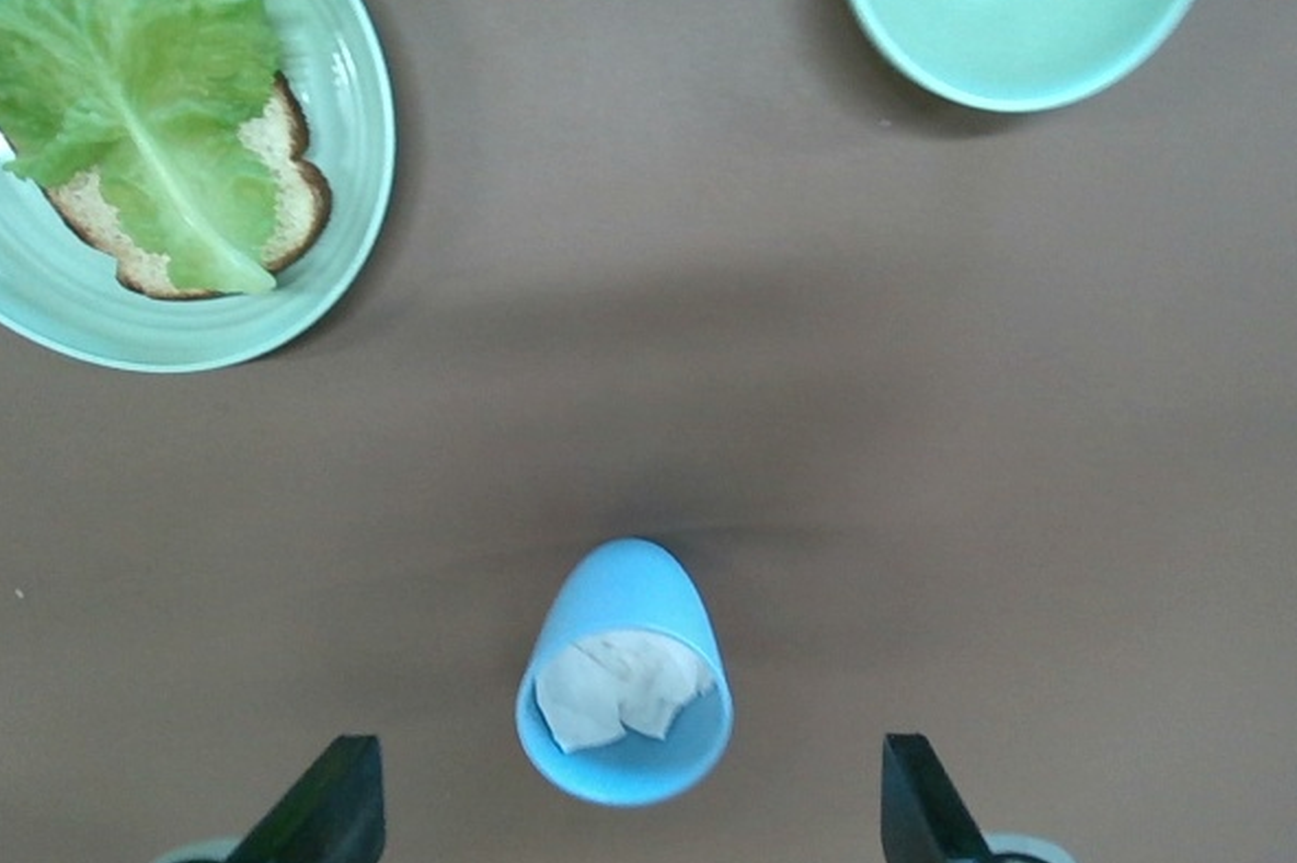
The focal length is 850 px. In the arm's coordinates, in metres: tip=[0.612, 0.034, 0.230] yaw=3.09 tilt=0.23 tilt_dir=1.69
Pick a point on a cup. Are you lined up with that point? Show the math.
Cup: pixel (629, 585)
Going straight down, the gripper lands at: (644, 411)
Error right in the picture ≈ -0.007 m
Error up in the picture ≈ -0.052 m
Picture right, in the arm's axes = (cos(yaw), sin(yaw)) = (cos(3.09), sin(3.09)) = (-0.999, 0.052)
Picture up, in the arm's axes = (-sin(yaw), cos(yaw)) = (-0.052, -0.999)
Move = error right * picture right + error up * picture up = -0.007 * (-0.999, 0.052) + (-0.052) * (-0.052, -0.999) = (0.010, 0.052) m
New position = tip + move = (0.612, 0.034) + (0.010, 0.052) = (0.622, 0.086) m
Distance to move = sqrt(0.010^2 + 0.052^2) = 0.053 m
Lined up (within 0.02 m)? 0.053 >= 0.02, so no
